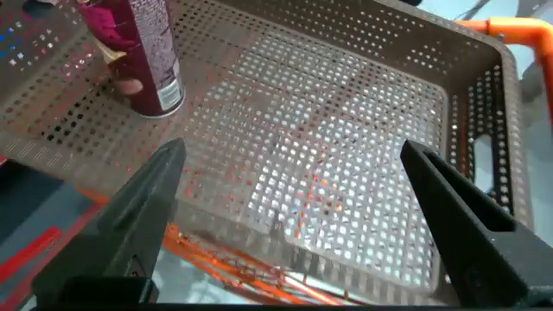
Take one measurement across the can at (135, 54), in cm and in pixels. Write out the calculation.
Actual size ≈ 6.0 cm
Endpoints: (105, 61), (174, 47)
Size in pixels = √((174 - 105)² + (61 - 47)²) = 70 px
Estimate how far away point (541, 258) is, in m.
0.07
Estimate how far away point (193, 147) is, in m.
0.32
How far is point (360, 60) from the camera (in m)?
0.43
